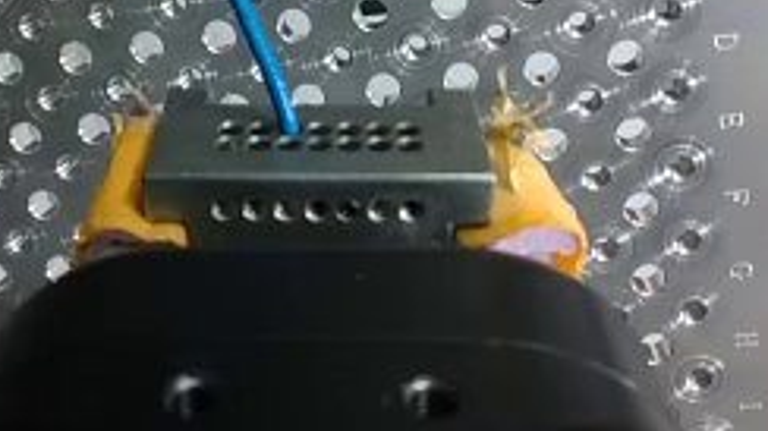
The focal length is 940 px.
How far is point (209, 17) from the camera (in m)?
0.246
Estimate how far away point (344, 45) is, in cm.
24.3
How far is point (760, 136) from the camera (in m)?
0.234
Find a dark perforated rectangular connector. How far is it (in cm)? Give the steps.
Pixel: (376, 180)
Opposite edges: (145, 180), (488, 168)
Size in the image = √((488 - 145)² + (180 - 168)²) = 343 px
Actual size ≈ 4.1 cm
Depth = focal length · actual size / size in the image = 940 · 4.1 / 343 = 11.2 cm
